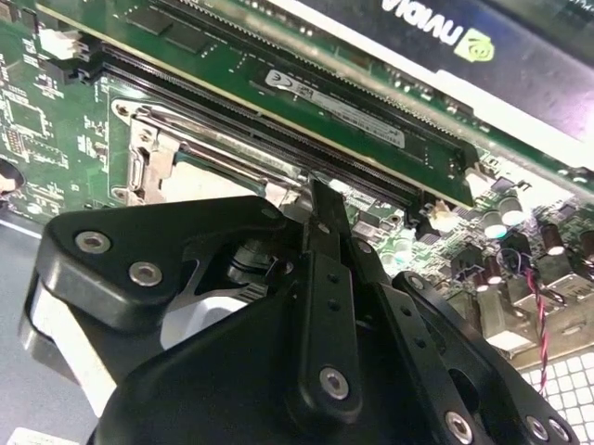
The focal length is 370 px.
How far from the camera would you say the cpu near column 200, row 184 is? 16.7 cm from the camera.
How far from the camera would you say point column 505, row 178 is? 14.2 cm from the camera.
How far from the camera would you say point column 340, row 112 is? 11.5 cm from the camera.
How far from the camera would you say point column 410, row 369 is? 7.3 cm from the camera.
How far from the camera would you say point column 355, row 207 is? 16.8 cm from the camera.
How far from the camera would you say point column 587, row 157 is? 5.4 cm from the camera.
